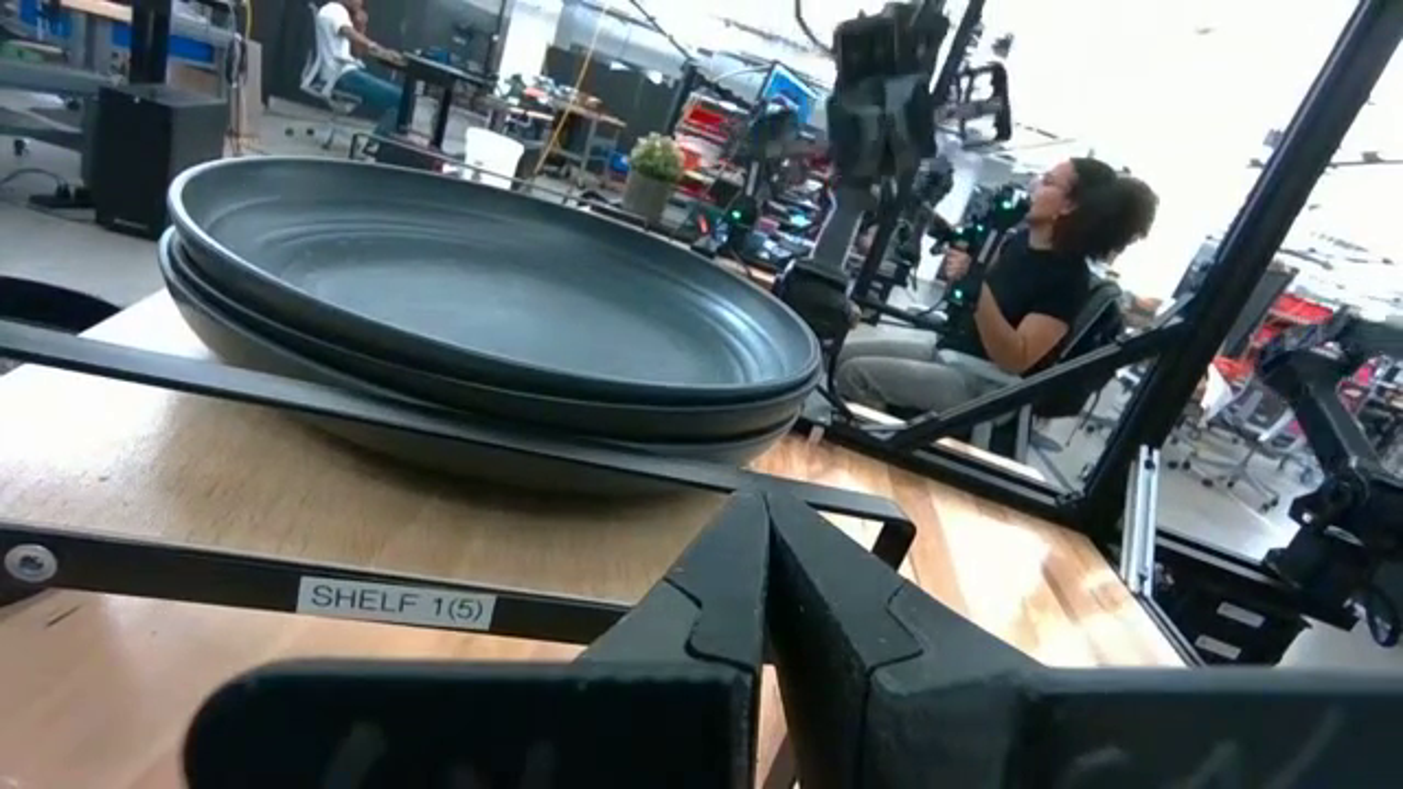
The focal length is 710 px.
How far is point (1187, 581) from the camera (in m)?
0.723
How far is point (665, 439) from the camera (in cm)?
17.7
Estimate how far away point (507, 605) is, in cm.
15.0
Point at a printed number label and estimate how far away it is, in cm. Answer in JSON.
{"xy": [338, 599], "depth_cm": 13.9}
